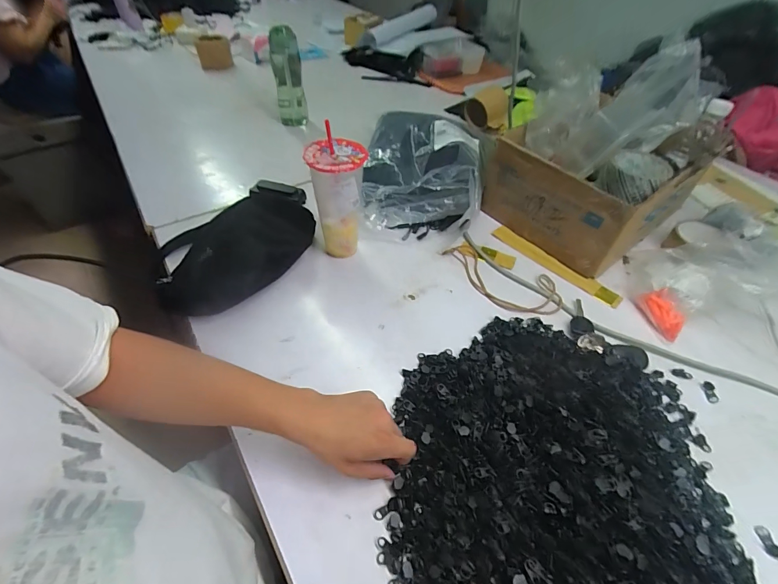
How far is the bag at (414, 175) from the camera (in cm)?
71.3
